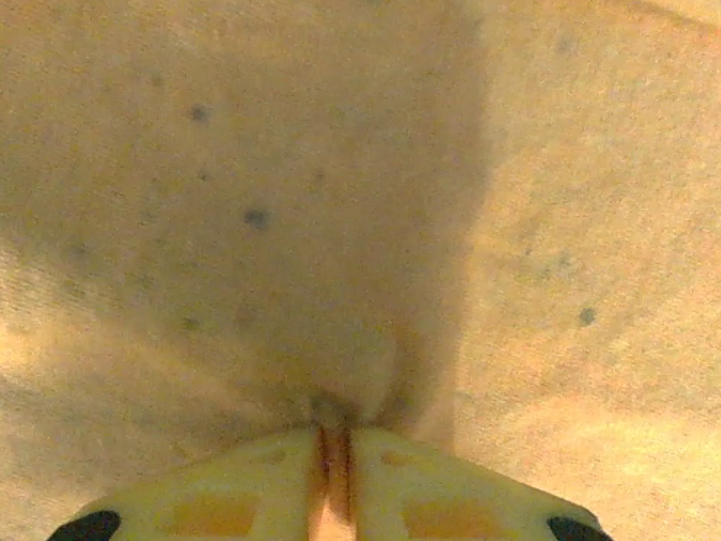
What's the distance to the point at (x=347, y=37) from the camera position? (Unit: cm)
Approx. 7.5 cm
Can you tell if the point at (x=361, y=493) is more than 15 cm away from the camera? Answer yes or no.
No
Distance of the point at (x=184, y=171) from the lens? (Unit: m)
Approx. 0.076 m
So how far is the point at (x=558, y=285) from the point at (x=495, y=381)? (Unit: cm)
Approx. 1.8 cm
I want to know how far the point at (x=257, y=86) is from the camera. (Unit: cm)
Approx. 7.5 cm
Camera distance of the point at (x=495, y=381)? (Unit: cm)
Approx. 9.0 cm
